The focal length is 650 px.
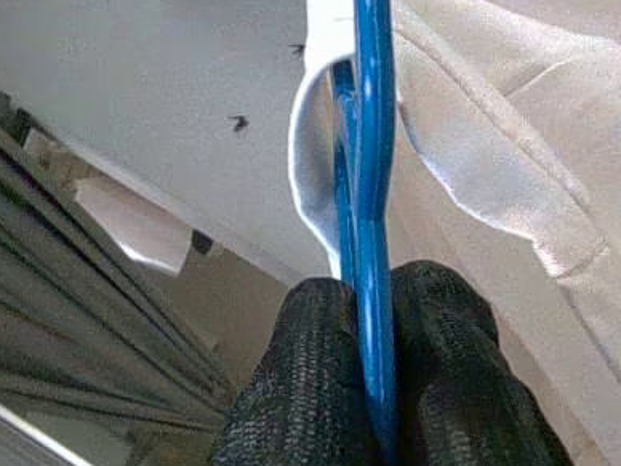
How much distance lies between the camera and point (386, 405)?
6.9 cm

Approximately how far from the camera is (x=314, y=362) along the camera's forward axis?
6.9cm

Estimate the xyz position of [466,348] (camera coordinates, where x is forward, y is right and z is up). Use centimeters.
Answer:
(7.1, 1.7, -1.3)

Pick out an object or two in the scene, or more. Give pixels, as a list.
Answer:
- blue hanger (365, 98)

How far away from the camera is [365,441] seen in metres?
0.063

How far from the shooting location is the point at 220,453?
6.6 cm

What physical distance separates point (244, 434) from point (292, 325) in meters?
0.017

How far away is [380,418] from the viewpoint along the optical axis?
0.069m

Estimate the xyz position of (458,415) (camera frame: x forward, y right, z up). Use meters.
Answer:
(0.063, 0.014, -0.018)

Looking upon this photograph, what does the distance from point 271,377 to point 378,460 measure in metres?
0.014

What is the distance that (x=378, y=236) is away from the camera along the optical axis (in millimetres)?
80

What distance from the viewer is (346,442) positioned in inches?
2.38

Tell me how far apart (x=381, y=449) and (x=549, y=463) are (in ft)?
0.054

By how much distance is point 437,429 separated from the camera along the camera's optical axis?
6.3cm
